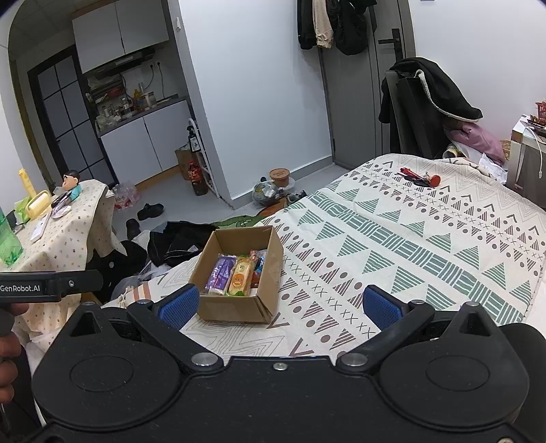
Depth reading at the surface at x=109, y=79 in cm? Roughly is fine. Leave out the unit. 199
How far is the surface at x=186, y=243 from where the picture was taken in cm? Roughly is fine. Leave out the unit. 113
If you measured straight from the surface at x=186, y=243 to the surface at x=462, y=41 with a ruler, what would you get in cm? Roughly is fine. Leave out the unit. 165
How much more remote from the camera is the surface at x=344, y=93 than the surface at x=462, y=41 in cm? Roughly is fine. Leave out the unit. 86
